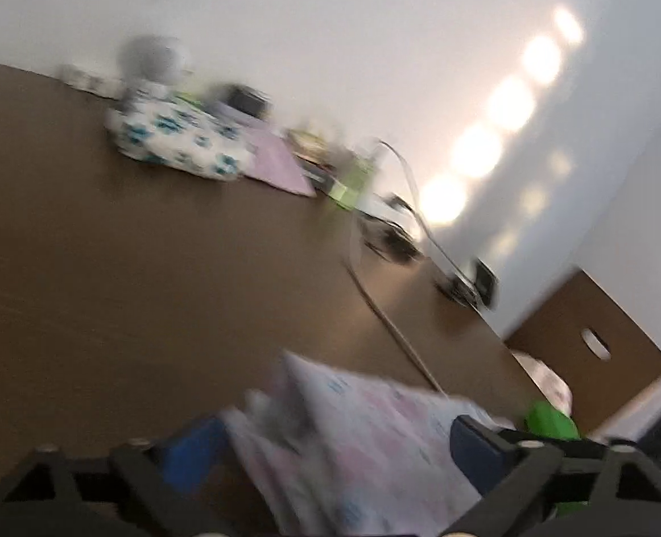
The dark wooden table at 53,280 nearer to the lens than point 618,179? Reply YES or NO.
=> YES
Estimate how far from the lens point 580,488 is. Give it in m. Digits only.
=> 0.071
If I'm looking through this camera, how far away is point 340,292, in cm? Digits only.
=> 31.6
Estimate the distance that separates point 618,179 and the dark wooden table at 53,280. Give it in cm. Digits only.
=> 143.3
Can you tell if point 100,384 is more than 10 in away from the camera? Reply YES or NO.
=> NO
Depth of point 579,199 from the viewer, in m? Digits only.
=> 1.128
